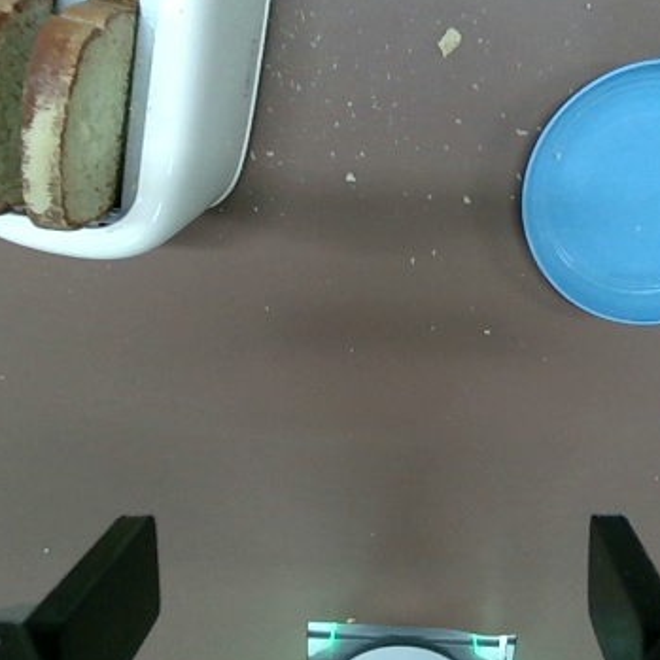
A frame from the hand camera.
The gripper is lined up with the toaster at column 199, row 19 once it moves 4.1 inches to the left and 6.4 inches up.
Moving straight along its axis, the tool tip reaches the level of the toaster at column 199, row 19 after 8.6 inches.
